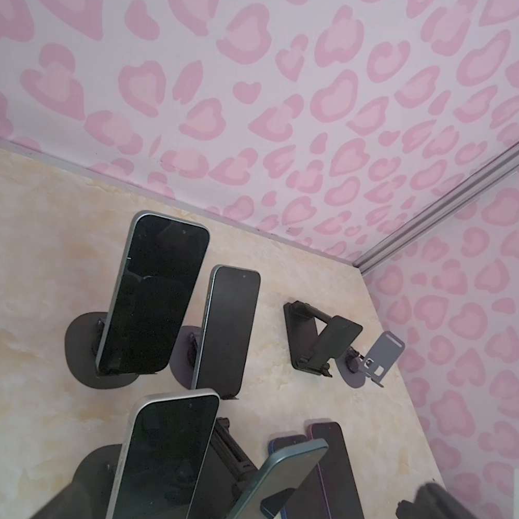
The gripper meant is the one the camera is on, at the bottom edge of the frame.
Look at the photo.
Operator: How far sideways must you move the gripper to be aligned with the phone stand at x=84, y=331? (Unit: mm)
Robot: left by 170 mm
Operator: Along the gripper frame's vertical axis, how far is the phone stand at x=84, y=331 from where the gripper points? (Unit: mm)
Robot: down by 101 mm
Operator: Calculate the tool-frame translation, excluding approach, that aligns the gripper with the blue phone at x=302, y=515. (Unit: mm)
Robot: right by 69 mm and down by 321 mm
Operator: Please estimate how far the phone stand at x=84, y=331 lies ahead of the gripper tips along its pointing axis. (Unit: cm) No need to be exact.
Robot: approx. 26 cm
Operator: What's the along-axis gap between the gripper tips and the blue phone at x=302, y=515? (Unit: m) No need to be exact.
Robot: approx. 0.21 m
